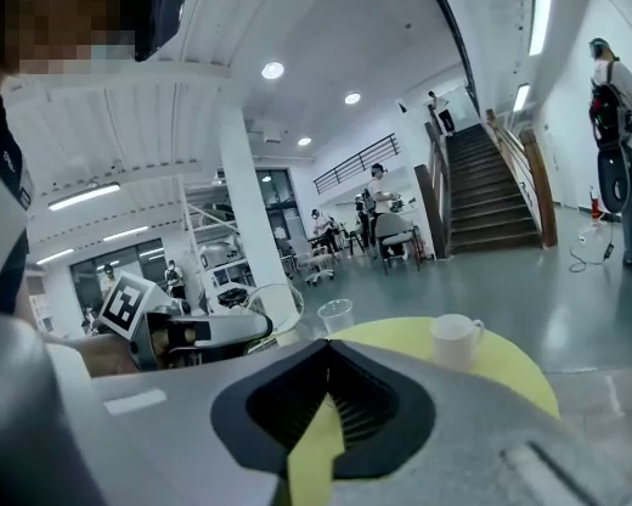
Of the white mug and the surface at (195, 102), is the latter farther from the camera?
Yes.

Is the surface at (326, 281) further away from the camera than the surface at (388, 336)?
Yes.

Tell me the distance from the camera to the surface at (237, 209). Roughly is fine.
Around 5 feet.

